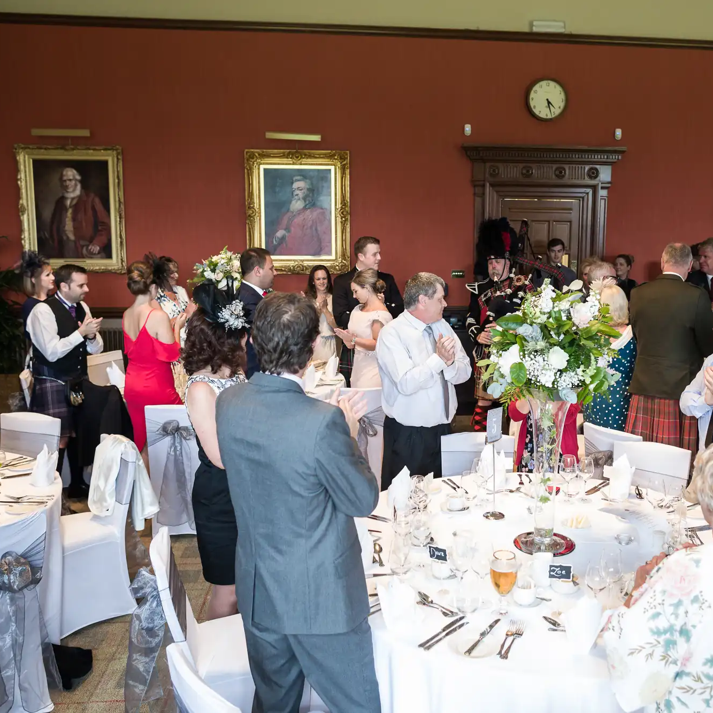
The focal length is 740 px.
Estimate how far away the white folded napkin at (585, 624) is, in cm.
214.1
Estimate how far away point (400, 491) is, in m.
3.02
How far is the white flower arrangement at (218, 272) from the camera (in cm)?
403.1
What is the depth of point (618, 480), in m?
3.31
